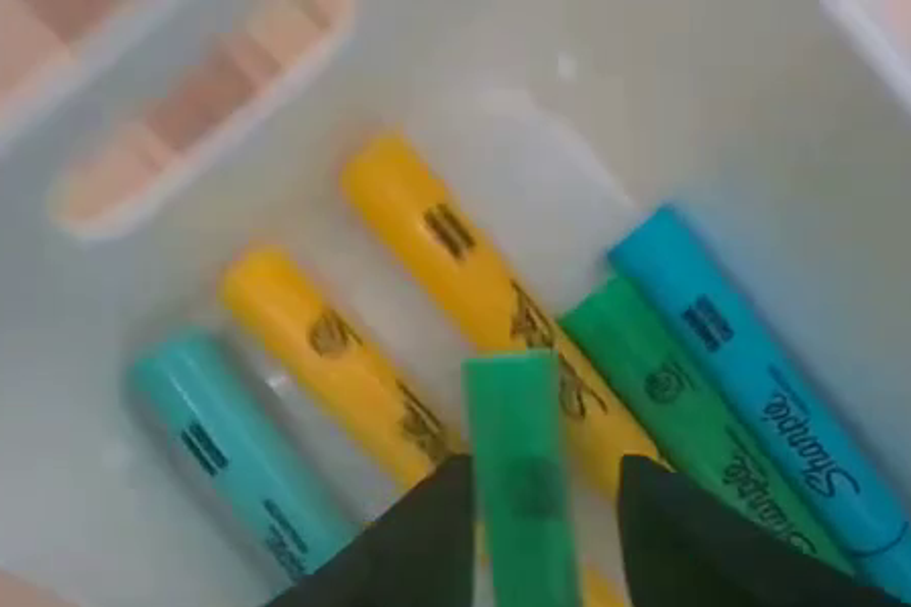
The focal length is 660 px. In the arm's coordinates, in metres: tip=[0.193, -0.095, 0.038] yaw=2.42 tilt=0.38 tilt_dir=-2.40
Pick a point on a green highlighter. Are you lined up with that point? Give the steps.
Green highlighter: pixel (520, 440)
Spot straight below the gripper: (541, 471)
Offset right in the image ≈ -0.003 m
Offset up in the image ≈ 0.005 m
Image right, in the arm's axes = (cos(yaw), sin(yaw)) = (cos(2.42), sin(2.42)) = (-0.751, 0.661)
Image up, in the arm's axes = (-sin(yaw), cos(yaw)) = (-0.661, -0.751)
Move = offset right × image right + offset up × image up = -0.003 × (-0.751, 0.661) + 0.005 × (-0.661, -0.751) = (-0.001, -0.006) m
New position = tip + move = (0.193, -0.095) + (-0.001, -0.006) = (0.192, -0.101) m
Distance to move = √((-0.001)² + (-0.006)²) = 0.006 m
Lined up (within 0.02 m)? 0.006 < 0.02, so yes
